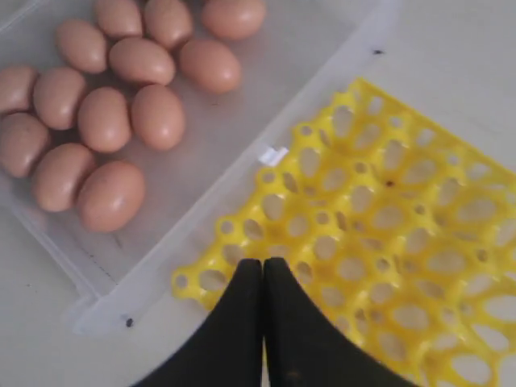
Operator: In end-effector terms, how much left/right and up/down until the tool tip points at the smooth brown egg near [60, 89]?
Robot: left by 15.6 cm; up by 2.8 cm
Operator: how far away is the smooth brown egg near [60, 89] from the camera in this shot
Robot: 32.0 cm
